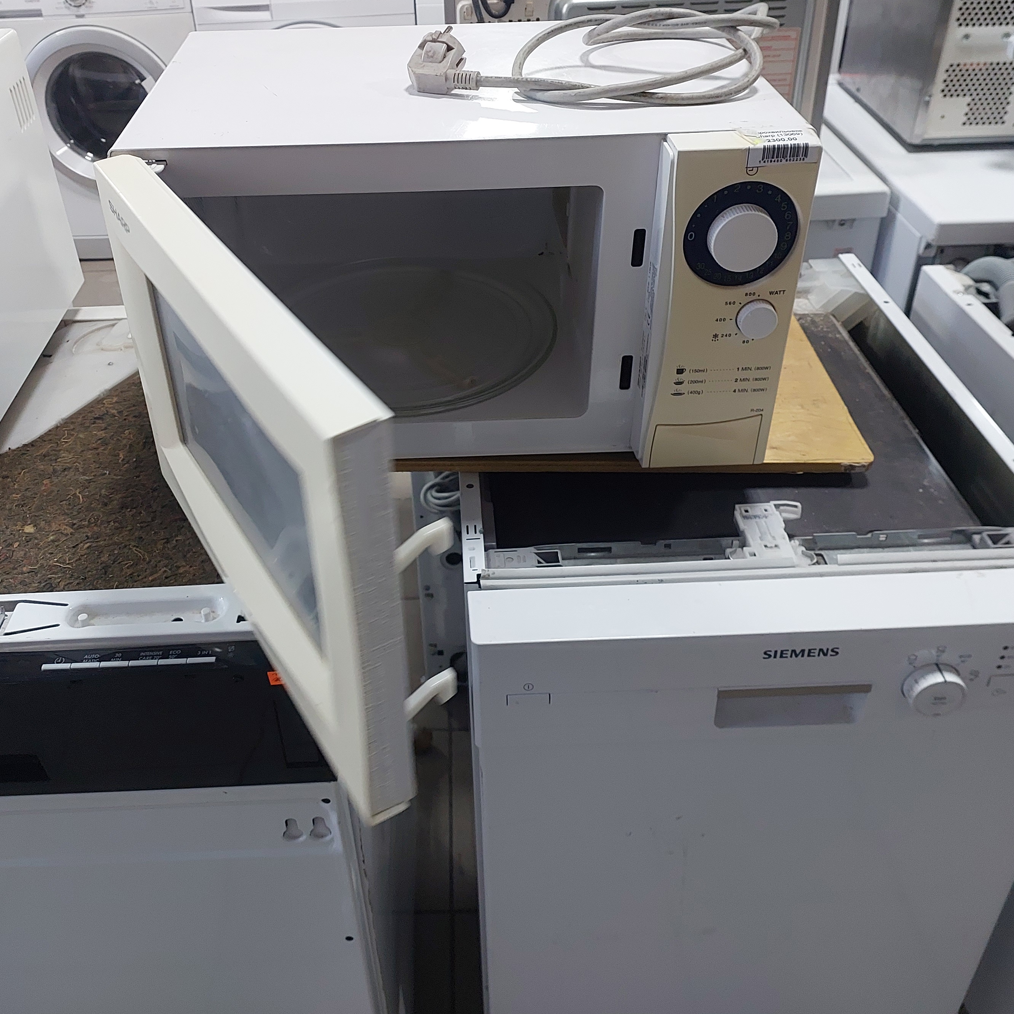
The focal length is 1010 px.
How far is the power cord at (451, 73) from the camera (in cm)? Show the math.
Edge pixels: (409, 61), (763, 54)
Actual size ≈ 26.8 cm
Size in pixels = √((763 - 409)² + (61 - 54)²) = 354 px
Depth = focal length × actual size / size in pixels = 1010 × 26.8 / 354 = 76.5 cm
